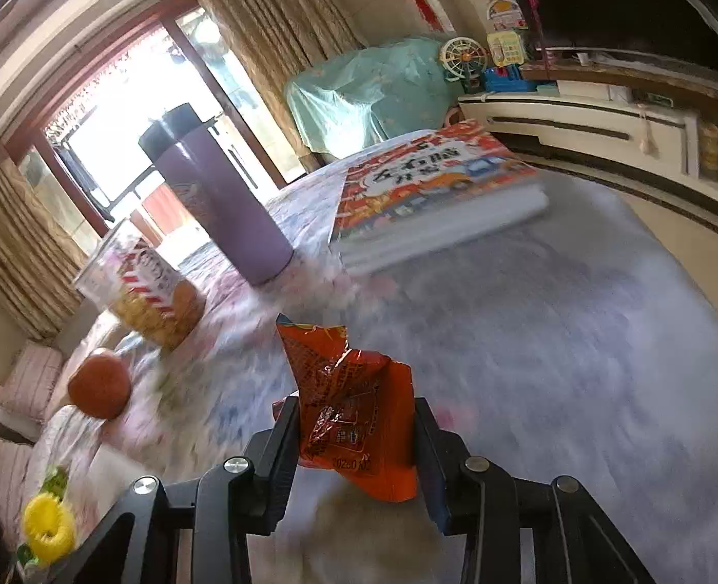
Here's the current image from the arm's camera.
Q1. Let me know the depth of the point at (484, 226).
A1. 19.9cm.

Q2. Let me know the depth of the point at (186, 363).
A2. 27.1cm.

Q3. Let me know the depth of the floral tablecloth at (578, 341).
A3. 11.6cm.

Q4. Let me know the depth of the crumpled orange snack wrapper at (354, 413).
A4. 9.8cm.

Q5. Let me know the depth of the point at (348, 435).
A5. 9.5cm.

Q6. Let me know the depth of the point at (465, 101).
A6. 135.2cm.

